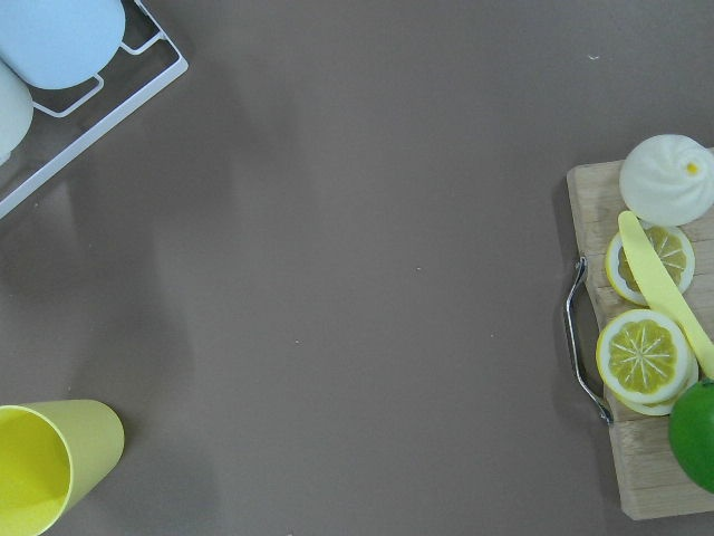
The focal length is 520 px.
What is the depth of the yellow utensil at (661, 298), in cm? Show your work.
Physical size ≈ 2.1 cm
Edge pixels: (649, 306), (677, 289)
Size in the image = √((677 - 649)² + (306 - 289)²) = 33 px
Depth = focal length · physical size / size in the image = 520 · 2.1 / 33 = 33.1 cm
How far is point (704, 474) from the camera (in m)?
0.29
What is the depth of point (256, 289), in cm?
37.1
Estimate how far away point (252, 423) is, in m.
0.36
